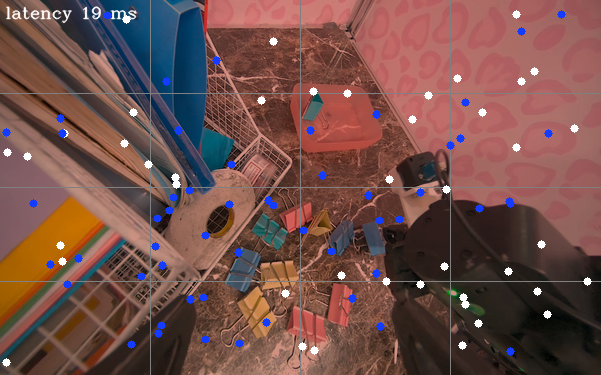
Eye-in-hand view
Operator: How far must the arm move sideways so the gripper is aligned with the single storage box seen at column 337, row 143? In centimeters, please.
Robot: right: 9.0
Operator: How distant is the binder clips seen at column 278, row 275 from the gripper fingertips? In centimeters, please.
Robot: 22.4
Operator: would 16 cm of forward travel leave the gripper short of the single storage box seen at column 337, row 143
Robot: yes
